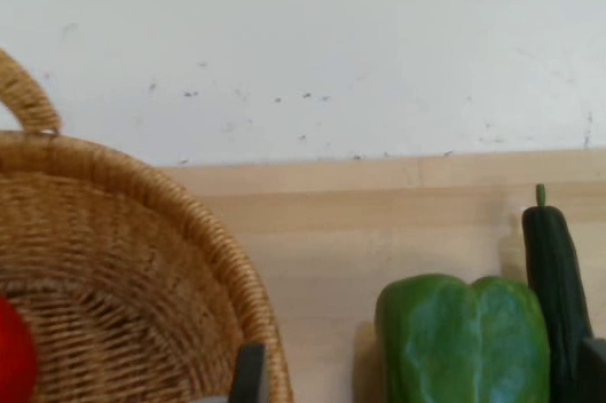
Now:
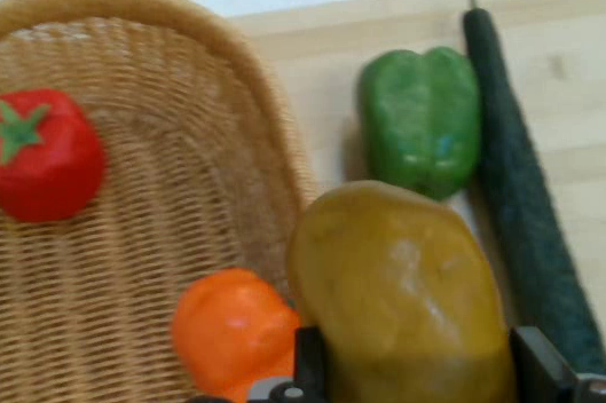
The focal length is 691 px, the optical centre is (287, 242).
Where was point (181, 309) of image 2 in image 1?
out of view
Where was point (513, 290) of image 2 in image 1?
out of view
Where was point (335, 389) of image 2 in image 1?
out of view
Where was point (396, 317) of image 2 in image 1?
out of view
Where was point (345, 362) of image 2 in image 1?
out of view
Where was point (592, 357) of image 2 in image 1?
out of view
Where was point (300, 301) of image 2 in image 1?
out of view
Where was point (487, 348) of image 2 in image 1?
out of view
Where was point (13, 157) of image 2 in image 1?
out of view
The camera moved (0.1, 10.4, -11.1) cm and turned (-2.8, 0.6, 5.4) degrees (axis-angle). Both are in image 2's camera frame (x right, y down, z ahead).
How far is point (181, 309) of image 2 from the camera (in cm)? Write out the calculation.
In image 1: out of view, so can't triangulate
Estimated depth ≈ 33.3 cm
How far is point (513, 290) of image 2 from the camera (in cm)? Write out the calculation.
In image 1: out of view, so can't triangulate
Estimated depth ≈ 38.6 cm
